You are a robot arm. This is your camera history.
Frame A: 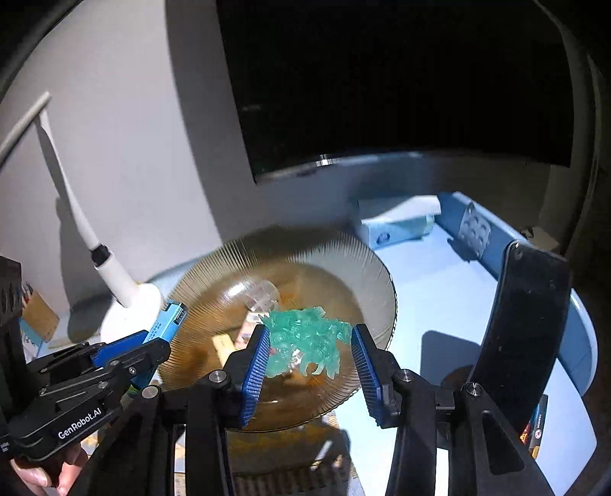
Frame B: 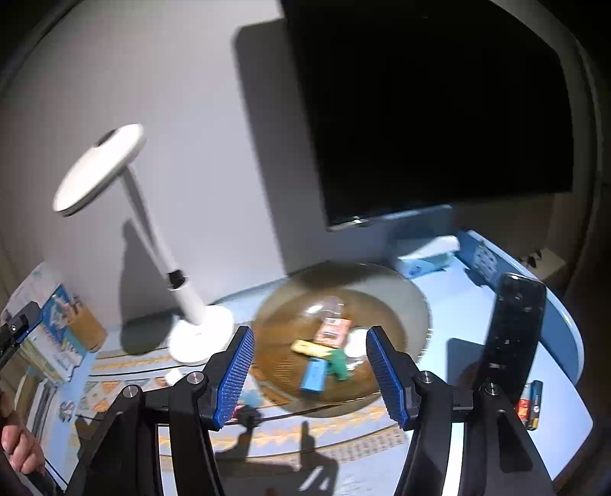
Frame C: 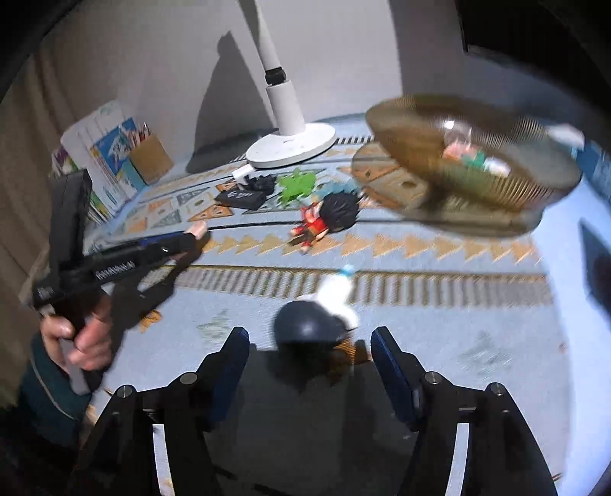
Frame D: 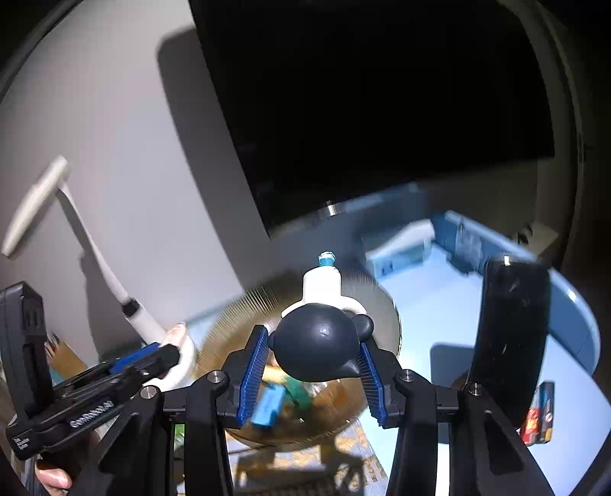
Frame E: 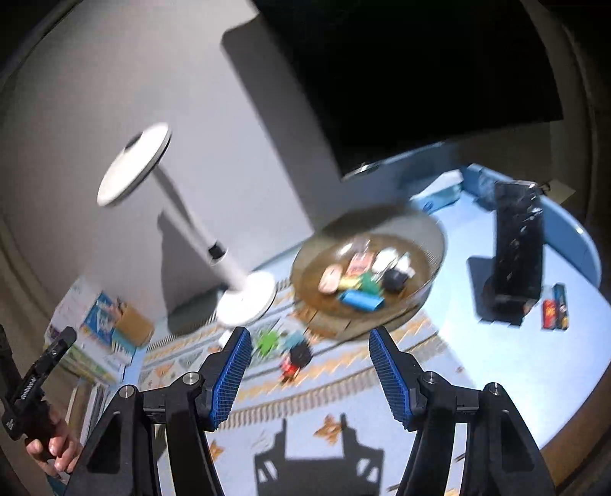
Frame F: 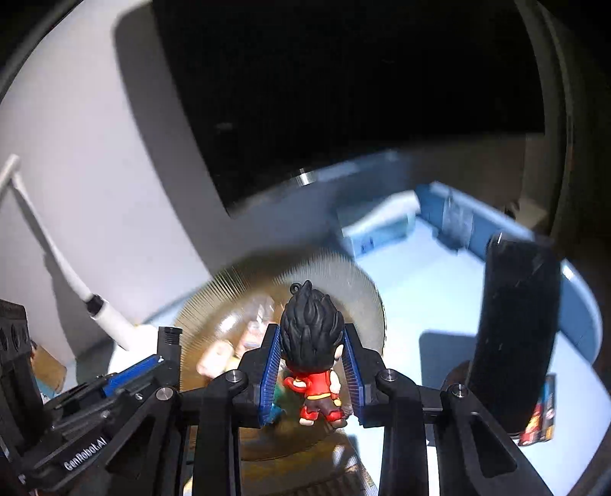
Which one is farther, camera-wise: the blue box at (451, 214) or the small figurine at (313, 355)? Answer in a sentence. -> Between the blue box at (451, 214) and the small figurine at (313, 355), the greater distance from the camera belongs to the blue box.
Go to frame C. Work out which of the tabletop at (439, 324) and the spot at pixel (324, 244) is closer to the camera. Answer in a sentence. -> Between the tabletop at (439, 324) and the spot at pixel (324, 244), the lens is nearest to the tabletop at (439, 324).
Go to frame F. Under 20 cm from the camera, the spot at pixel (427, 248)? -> no
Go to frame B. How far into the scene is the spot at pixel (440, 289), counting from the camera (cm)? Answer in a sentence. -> Seen from the camera, the spot at pixel (440, 289) lies at a depth of 42.4 cm.
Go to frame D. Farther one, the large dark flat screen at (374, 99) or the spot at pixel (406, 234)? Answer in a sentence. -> Between the large dark flat screen at (374, 99) and the spot at pixel (406, 234), the more distant from the lens is the spot at pixel (406, 234).
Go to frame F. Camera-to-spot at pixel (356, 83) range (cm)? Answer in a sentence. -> The distance from the camera to the spot at pixel (356, 83) comes out to 20.7 cm.
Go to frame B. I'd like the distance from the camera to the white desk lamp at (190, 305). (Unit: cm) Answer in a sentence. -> Looking through the camera, the white desk lamp at (190, 305) is about 42.4 cm away.
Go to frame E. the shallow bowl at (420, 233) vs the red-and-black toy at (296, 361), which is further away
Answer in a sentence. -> Of the two, the shallow bowl at (420, 233) and the red-and-black toy at (296, 361), the farther is the shallow bowl.
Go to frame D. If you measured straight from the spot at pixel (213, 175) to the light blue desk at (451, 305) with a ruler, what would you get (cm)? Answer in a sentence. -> The segment joining the spot at pixel (213, 175) and the light blue desk at (451, 305) has a length of 43.6 cm.
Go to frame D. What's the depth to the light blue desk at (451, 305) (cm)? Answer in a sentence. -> The camera is separated from the light blue desk at (451, 305) by 32.0 cm.
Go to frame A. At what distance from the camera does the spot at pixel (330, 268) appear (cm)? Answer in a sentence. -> The distance between the lens and the spot at pixel (330, 268) is 32.5 cm.
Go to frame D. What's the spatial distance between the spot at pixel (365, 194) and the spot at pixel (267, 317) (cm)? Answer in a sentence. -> A straight line from the spot at pixel (365, 194) to the spot at pixel (267, 317) would be 24.5 cm long.
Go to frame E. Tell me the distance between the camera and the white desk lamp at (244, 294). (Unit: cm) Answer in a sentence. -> Measured from the camera, the white desk lamp at (244, 294) is 52.0 cm away.
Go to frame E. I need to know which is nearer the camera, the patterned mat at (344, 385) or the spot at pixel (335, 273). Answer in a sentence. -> In the depth comparison of the patterned mat at (344, 385) and the spot at pixel (335, 273), the closer one is the patterned mat at (344, 385).
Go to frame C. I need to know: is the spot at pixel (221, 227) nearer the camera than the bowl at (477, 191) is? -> no
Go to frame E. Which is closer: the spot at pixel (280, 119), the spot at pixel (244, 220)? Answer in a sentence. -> Of the spot at pixel (280, 119) and the spot at pixel (244, 220), the camera is closer to the spot at pixel (280, 119).
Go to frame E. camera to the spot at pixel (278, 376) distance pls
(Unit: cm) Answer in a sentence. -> The spot at pixel (278, 376) is at a depth of 34.7 cm.
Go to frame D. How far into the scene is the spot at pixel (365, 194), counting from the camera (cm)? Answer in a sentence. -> The distance between the lens and the spot at pixel (365, 194) is 31.4 cm.
